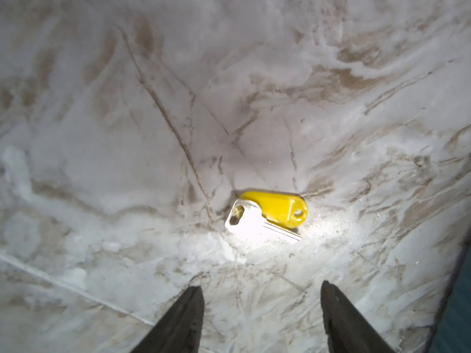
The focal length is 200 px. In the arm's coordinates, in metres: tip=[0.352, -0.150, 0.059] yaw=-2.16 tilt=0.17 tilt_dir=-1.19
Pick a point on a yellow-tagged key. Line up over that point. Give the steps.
Yellow-tagged key: pixel (274, 210)
Going straight down, the gripper lands at: (256, 236)
Error right in the image ≈ 0.012 m
Error up in the image ≈ 0.020 m
Image right, in the arm's axes = (cos(yaw), sin(yaw)) = (cos(-2.16), sin(-2.16)) = (-0.556, -0.831)
Image up, in the arm's axes = (-sin(yaw), cos(yaw)) = (0.831, -0.556)
Move = error right × image right + error up × image up = 0.012 × (-0.556, -0.831) + 0.020 × (0.831, -0.556) = (0.010, -0.021) m
Goal = tip + move = (0.352, -0.150) + (0.010, -0.021) = (0.362, -0.171) m
Length of the move = √(0.010² + (-0.021)²) = 0.023 m
Lined up already (within 0.02 m)? 0.023 ≥ 0.02, so no
